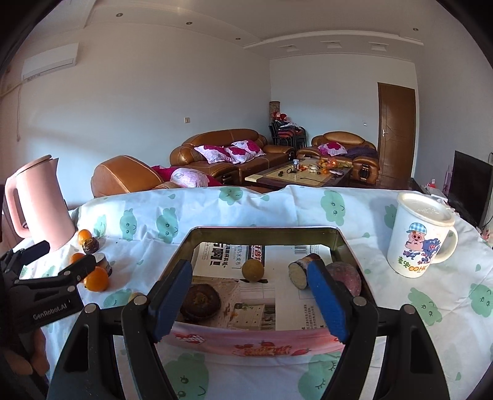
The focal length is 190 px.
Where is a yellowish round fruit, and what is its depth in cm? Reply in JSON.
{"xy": [253, 270], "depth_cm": 21.2}
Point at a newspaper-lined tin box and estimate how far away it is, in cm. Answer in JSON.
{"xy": [265, 229], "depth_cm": 24.5}
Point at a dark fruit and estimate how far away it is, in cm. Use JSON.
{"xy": [200, 303], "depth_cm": 16.2}
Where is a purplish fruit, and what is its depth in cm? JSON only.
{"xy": [345, 277], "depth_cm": 14.9}
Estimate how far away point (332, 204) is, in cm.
29.1
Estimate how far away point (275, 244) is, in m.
0.26
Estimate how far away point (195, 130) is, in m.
2.73
